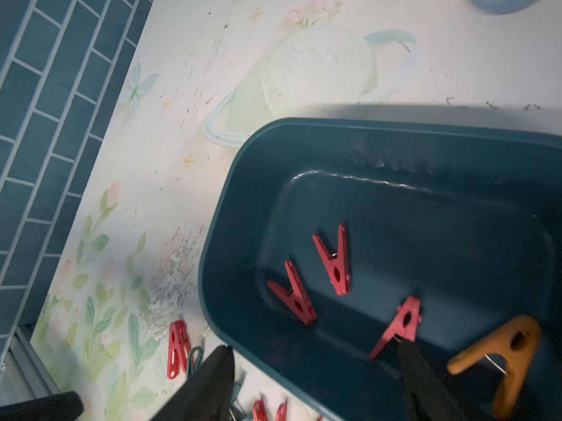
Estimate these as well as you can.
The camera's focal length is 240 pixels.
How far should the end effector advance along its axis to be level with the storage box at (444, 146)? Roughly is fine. 9 cm forward.
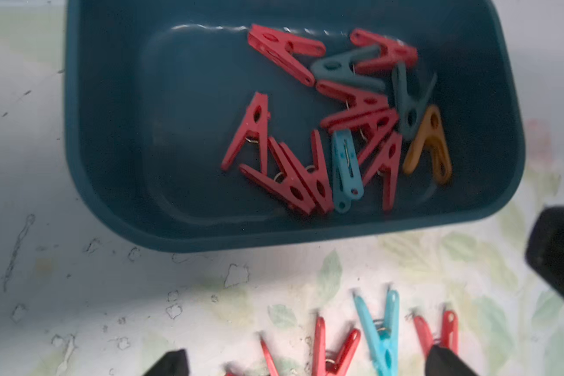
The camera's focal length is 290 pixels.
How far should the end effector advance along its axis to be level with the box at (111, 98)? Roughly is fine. 10 cm forward.
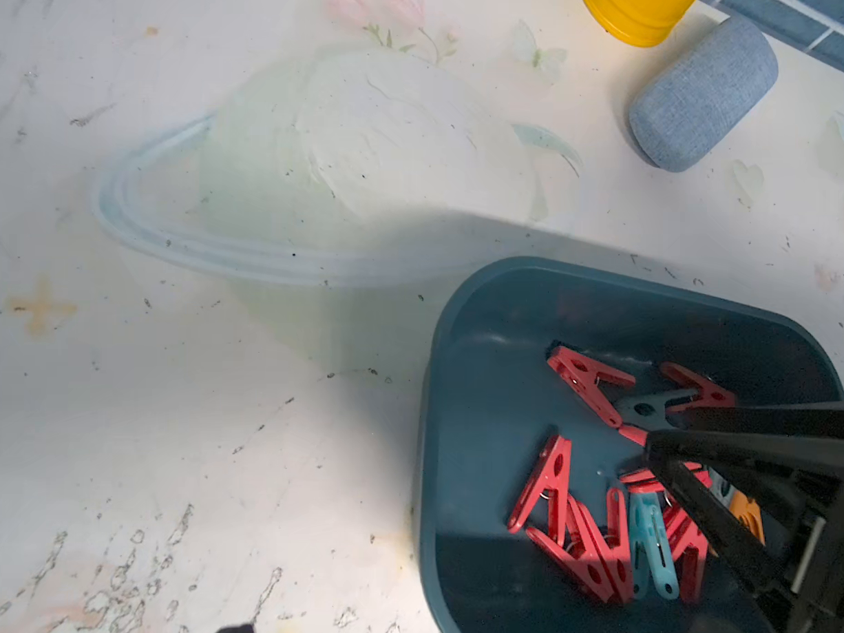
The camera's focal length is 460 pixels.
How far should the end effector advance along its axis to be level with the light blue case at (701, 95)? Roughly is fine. 30 cm forward.
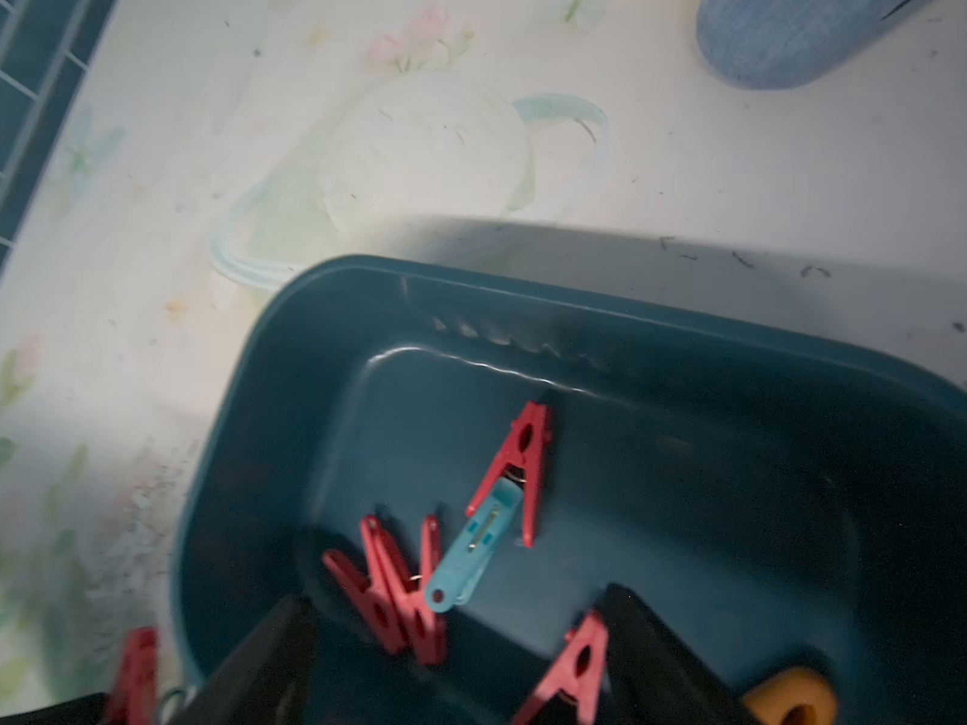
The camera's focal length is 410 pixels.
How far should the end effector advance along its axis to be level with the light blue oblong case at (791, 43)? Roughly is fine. 14 cm forward.
